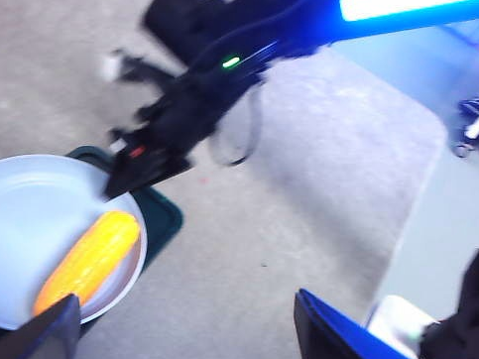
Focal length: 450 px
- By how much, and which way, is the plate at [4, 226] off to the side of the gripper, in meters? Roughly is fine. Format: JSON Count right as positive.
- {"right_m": -0.20}
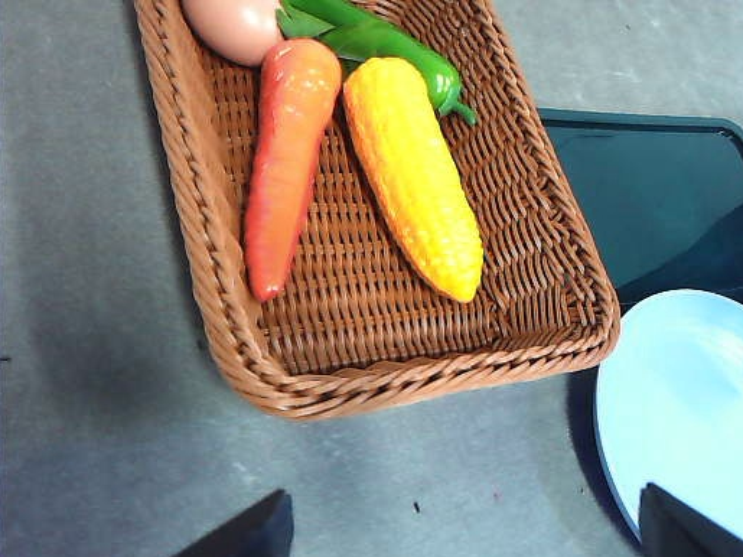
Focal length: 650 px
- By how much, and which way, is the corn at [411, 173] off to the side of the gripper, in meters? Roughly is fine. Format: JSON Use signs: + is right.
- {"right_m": -0.03}
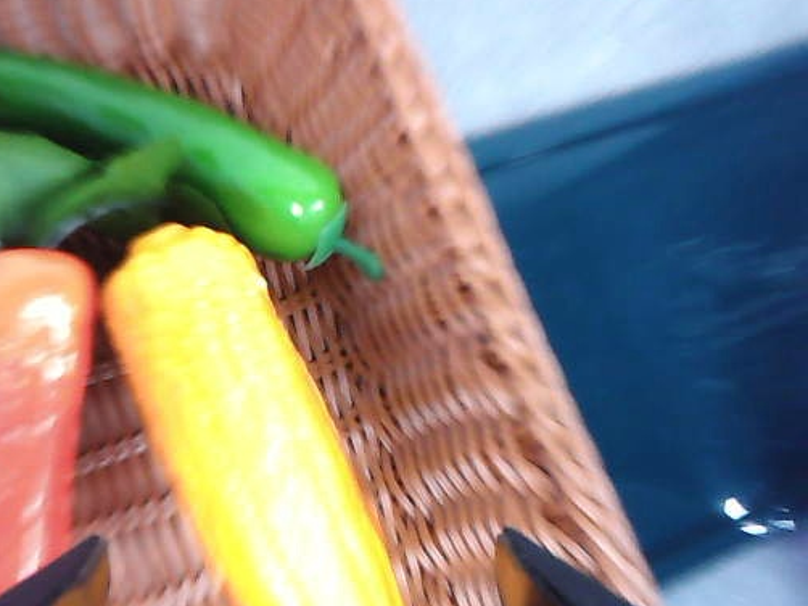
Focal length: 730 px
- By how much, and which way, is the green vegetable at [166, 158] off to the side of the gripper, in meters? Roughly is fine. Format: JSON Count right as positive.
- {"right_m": -0.04}
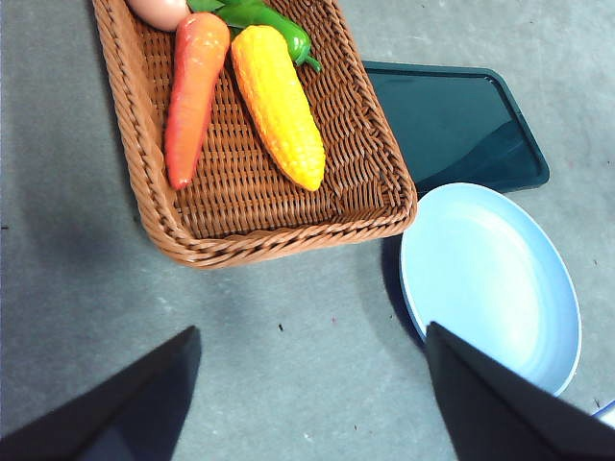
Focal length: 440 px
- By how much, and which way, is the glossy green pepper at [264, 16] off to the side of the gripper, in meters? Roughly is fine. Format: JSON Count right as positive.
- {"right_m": -0.04}
